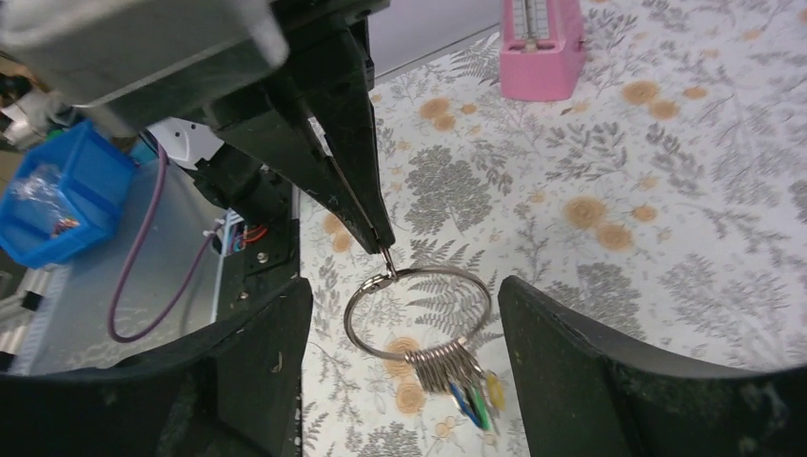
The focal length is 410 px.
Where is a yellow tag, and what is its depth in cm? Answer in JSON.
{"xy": [500, 399], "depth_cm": 35.4}
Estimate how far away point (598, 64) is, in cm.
53.4
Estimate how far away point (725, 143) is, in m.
0.41
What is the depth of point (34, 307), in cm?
69.3
